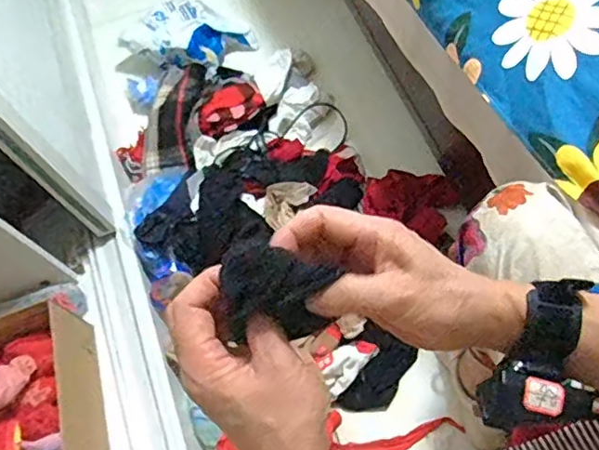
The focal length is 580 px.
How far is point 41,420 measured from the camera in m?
0.902

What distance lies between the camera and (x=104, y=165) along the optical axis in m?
1.225

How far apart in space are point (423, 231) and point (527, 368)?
28.60 inches

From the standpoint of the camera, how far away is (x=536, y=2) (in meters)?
0.600

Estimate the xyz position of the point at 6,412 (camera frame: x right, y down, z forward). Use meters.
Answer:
(-0.399, 0.269, 0.911)

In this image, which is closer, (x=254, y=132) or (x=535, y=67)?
(x=535, y=67)

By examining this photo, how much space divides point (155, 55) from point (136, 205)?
1.436ft

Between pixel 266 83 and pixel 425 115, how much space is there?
0.438 m

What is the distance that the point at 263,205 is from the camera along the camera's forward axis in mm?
1092

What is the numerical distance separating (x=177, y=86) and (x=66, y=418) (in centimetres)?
70.8

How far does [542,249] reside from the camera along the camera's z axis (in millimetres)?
466

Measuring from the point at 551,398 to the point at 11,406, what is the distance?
0.819 m

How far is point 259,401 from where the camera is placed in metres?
0.320

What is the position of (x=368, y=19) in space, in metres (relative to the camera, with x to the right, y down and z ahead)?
(0.145, -0.402, 1.149)

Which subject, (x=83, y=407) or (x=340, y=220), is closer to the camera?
(x=340, y=220)

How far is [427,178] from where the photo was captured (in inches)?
43.93

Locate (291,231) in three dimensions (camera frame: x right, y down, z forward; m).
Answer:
(-0.002, 0.005, 0.344)

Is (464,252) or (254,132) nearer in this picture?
(464,252)

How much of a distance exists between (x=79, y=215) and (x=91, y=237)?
0.275 feet

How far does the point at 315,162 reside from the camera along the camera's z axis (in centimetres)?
111.5

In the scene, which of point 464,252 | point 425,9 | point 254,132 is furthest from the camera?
point 254,132

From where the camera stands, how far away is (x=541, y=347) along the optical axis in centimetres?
33.4

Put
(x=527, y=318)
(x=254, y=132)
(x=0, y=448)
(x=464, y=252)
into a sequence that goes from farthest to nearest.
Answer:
1. (x=254, y=132)
2. (x=0, y=448)
3. (x=464, y=252)
4. (x=527, y=318)
